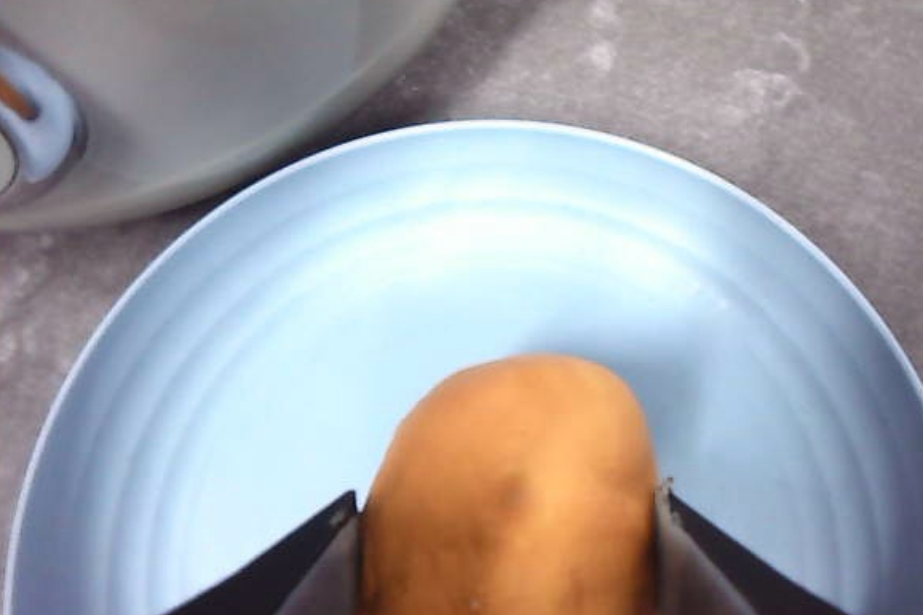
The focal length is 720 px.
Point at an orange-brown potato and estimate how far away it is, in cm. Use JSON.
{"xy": [507, 582], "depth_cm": 10.2}
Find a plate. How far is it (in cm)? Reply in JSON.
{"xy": [241, 392], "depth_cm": 18.2}
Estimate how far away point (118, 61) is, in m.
0.13
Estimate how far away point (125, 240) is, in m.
0.20
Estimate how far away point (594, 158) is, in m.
0.17
